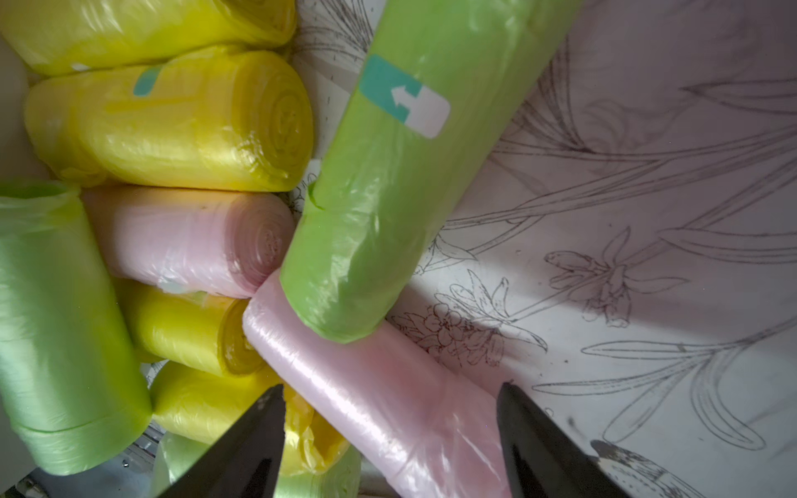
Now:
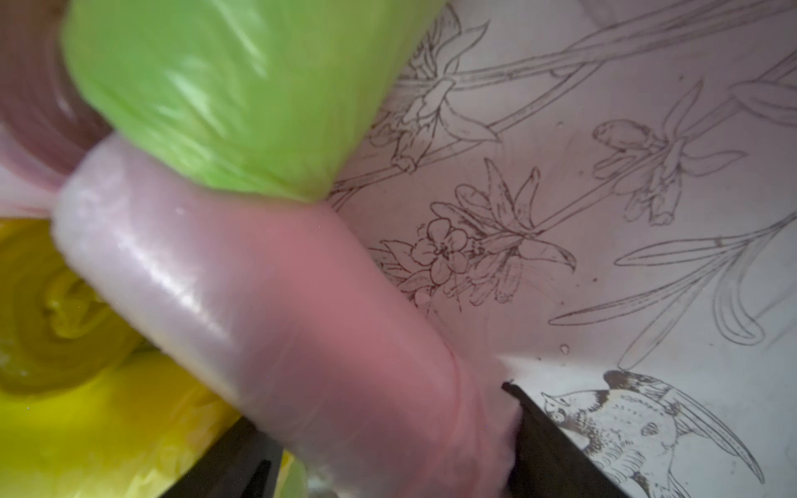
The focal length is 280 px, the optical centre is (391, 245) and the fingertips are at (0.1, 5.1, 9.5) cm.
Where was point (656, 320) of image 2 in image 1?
[633, 405]
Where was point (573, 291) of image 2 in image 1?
[549, 367]
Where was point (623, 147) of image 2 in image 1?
[571, 269]
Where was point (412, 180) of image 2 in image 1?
[421, 278]
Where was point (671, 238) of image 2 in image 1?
[630, 338]
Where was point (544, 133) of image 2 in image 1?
[508, 257]
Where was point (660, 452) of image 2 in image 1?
out of view
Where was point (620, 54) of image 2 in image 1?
[556, 211]
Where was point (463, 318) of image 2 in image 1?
[464, 372]
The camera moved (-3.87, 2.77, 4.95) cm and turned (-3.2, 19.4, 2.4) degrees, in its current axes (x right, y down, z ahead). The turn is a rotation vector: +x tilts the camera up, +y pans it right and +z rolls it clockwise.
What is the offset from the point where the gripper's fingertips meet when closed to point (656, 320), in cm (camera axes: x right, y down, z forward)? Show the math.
Same point in image 1: (633, 405)
Lens distortion: small
With the camera's turn undone = (633, 405) rotated by (3.2, -19.4, -2.4) degrees = (502, 351)
Disparity in x = 502 - 656 = -154 px
Pixels from centre = 502 - 391 = 111 px
Depth = (focal length * move right - pixels from centre * move ahead) / disparity = (280 * (-3.87) - 111 * 4.95) / (-154) = (-1083.6 - 549.45) / (-154) = -1633.05 / (-154) = 10.6 cm
Right of the camera ≈ 10.1 cm
Down from the camera ≈ 2.7 cm
From the fingertips = (right, down, depth) - fingertips = (10.1, 2.7, 10.6) - (0.1, 5.1, 9.5) = (10.0, -2.4, 1.1) cm
Between the fingers? no
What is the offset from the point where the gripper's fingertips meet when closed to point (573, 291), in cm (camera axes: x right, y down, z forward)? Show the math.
Same point in image 1: (549, 367)
Lens distortion: small
With the camera's turn undone = (549, 367) rotated by (3.2, -19.4, -2.4) degrees = (443, 332)
Disparity in x = 443 - 573 = -130 px
Pixels from centre = 443 - 391 = 52 px
Depth = (focal length * move right - pixels from centre * move ahead) / disparity = (280 * (-3.87) - 52 * 4.95) / (-130) = (-1083.6 - 257.4) / (-130) = -1341 / (-130) = 10.3 cm
Right of the camera = (x - centre x) * depth / focal length = (573 - 391) * 10.3 / 280 = 6.7 cm
Down from the camera = (y - centre y) * depth / focal length = (291 - 245) * 10.3 / 280 = 1.7 cm
From the fingertips = (right, down, depth) - fingertips = (6.7, 1.7, 10.3) - (0.1, 5.1, 9.5) = (6.6, -3.4, 0.8) cm
Between the fingers? no
